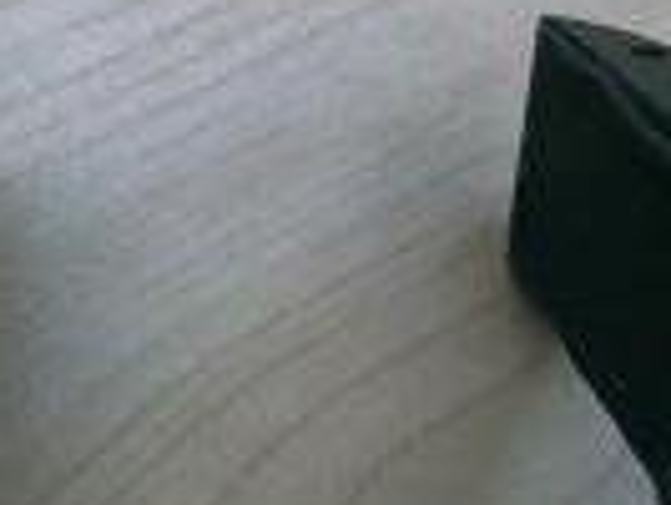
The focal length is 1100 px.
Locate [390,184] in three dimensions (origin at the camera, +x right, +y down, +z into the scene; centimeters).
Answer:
(0.5, -0.7, 11.2)

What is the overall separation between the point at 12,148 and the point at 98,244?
1.4 cm

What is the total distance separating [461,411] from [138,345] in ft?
0.10

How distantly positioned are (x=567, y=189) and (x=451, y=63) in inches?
1.10

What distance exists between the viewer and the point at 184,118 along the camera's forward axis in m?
0.11

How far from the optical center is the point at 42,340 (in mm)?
101

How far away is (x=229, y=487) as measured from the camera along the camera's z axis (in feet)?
0.33

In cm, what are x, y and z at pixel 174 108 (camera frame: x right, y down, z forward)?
(-1.7, -1.5, 11.1)

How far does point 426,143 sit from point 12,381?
0.156ft

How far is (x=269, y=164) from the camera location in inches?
4.34

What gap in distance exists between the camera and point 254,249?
107 mm

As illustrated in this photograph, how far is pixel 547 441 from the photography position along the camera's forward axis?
105 millimetres

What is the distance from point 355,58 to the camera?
11.6cm

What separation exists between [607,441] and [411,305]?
0.02 metres

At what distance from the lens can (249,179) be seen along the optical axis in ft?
0.36

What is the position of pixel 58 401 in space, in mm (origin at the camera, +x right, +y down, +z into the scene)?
(-25, 14, 99)

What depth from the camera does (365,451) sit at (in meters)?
0.10
